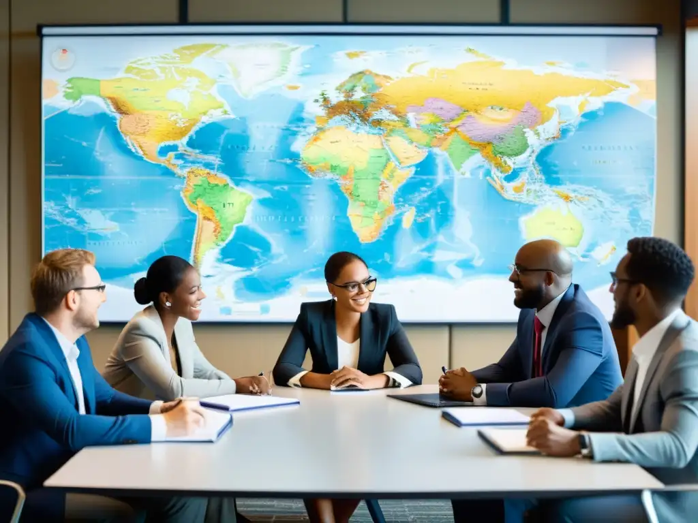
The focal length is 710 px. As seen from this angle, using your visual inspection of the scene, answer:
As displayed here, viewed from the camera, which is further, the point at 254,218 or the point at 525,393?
the point at 254,218

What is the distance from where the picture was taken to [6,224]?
4.50 meters

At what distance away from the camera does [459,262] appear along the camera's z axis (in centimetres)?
444

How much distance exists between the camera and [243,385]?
2932 millimetres

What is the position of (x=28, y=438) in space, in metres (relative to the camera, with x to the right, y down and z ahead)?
(-0.93, 0.51, 2.05)

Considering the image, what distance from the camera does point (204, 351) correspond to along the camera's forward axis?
449 centimetres

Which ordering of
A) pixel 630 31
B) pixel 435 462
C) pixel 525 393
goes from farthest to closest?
pixel 630 31 → pixel 525 393 → pixel 435 462

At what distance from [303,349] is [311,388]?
32cm

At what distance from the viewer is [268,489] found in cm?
158

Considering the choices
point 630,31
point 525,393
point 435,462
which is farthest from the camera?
point 630,31

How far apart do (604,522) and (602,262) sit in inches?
113

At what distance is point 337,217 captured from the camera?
445 cm

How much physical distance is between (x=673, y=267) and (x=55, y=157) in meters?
3.74

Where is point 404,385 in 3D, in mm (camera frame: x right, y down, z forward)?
(242, 539, 3090)

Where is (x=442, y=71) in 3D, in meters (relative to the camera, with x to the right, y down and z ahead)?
(0.58, -1.19, 4.42)

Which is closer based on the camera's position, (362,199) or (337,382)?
(337,382)

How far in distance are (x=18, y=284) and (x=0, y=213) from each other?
46 centimetres

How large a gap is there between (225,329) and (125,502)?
2.50 metres

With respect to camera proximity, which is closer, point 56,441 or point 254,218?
point 56,441

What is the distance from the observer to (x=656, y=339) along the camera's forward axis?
1987mm

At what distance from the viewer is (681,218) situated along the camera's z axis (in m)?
4.48

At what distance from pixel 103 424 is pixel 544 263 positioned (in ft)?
5.78

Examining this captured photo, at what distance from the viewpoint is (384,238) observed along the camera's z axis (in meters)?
4.45
